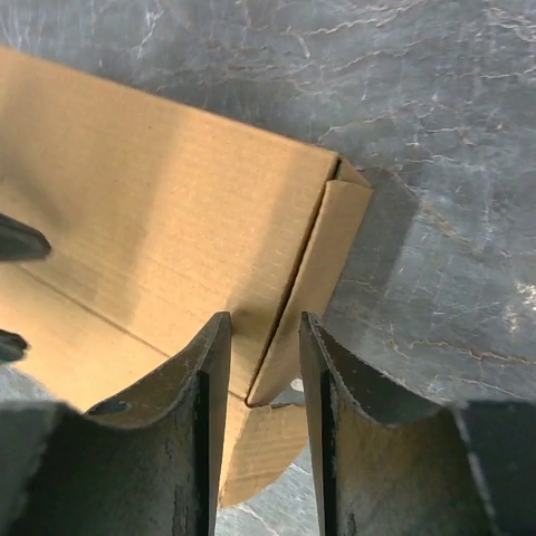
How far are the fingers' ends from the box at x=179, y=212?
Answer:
Approximately 5.0 centimeters
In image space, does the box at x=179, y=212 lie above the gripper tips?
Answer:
Yes
